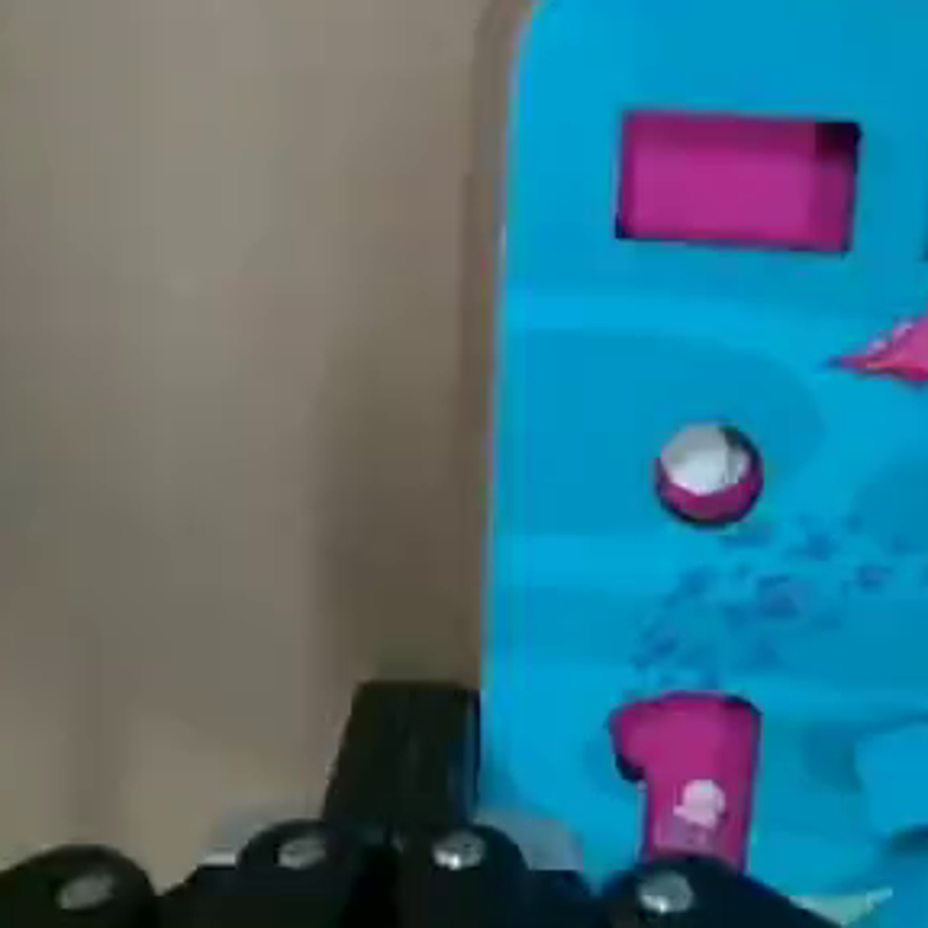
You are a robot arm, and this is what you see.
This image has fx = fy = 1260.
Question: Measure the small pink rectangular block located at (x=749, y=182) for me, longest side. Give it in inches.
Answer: 0.9 inches

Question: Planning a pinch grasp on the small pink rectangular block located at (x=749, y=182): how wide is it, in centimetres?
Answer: 1.3 centimetres

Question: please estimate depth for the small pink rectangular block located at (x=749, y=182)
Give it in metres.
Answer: 0.125 metres

